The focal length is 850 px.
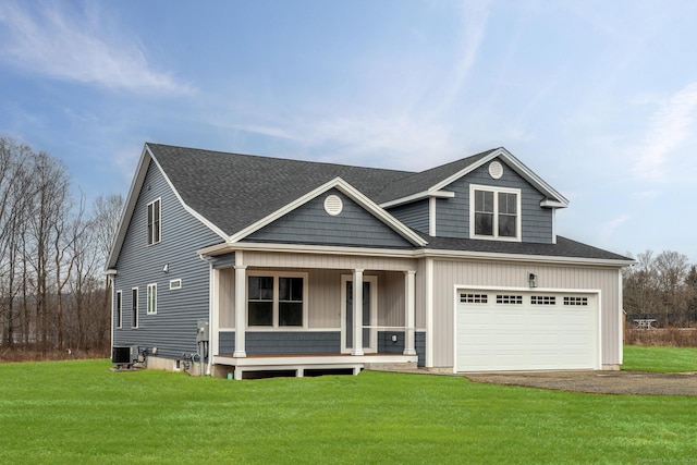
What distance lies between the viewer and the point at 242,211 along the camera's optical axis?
2231 centimetres

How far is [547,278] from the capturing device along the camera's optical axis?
75.5ft

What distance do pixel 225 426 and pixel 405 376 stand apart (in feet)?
24.2

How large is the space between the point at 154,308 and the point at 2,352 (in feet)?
61.6

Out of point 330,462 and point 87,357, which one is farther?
point 87,357

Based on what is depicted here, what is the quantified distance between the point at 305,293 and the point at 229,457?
11.9 metres

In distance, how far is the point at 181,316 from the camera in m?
23.3

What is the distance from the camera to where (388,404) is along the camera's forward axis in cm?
1456

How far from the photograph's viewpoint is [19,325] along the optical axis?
45.9 m

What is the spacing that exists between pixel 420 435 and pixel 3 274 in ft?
117

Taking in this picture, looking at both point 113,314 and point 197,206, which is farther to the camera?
point 113,314

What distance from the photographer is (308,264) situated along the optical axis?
20.3m

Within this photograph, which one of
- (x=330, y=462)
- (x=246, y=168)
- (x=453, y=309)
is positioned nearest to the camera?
(x=330, y=462)

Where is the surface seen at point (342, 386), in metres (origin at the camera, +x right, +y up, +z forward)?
(-0.12, -3.08, 17.16)

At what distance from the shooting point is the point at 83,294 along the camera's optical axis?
47000 mm

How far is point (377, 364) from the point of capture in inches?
819

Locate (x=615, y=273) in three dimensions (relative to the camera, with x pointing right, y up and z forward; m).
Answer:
(7.52, -1.16, 24.02)

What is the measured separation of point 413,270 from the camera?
2164 centimetres

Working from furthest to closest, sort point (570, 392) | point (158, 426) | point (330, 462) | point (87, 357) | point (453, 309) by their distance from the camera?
point (87, 357)
point (453, 309)
point (570, 392)
point (158, 426)
point (330, 462)

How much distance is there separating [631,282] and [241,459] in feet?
244

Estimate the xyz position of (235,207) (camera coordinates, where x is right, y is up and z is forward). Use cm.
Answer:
(-304, 68, 2306)

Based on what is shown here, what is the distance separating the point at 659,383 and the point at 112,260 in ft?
63.4

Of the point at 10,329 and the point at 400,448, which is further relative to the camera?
the point at 10,329
